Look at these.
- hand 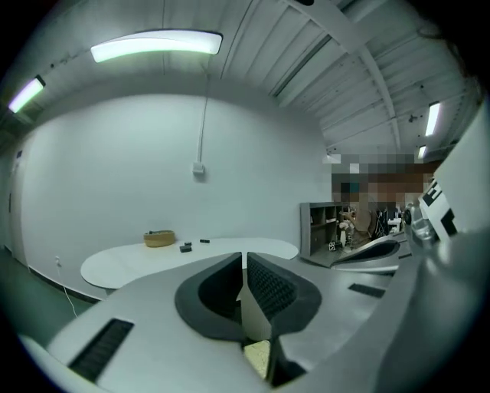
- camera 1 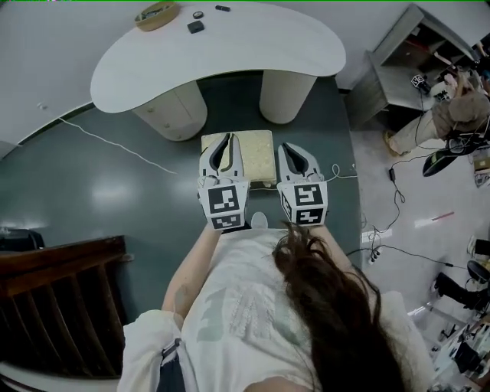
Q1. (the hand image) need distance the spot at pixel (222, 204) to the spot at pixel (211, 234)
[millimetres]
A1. 204

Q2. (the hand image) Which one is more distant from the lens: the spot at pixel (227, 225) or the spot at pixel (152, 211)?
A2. spot at pixel (227, 225)

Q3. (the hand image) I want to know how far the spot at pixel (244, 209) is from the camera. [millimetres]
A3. 756

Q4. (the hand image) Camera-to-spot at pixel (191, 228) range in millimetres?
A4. 633

